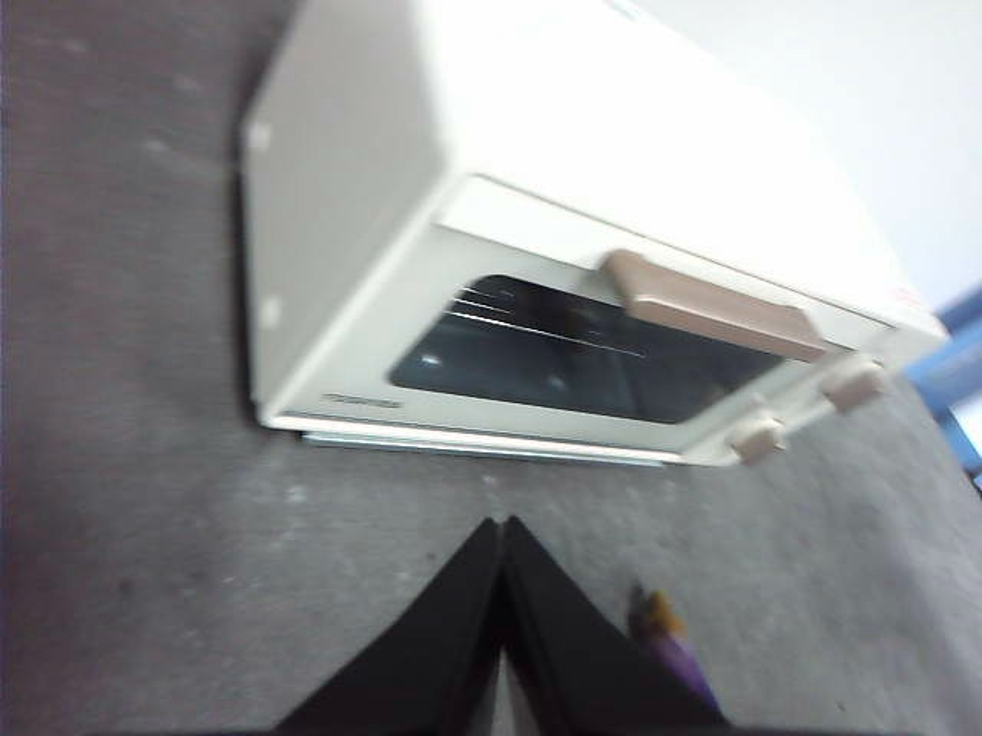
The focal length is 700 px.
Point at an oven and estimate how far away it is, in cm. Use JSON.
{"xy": [461, 152], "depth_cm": 22.1}
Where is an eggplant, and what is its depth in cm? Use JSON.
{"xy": [671, 652], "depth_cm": 41.1}
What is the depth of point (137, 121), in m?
0.43
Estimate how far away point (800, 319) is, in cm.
33.4
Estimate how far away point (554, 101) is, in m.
0.27
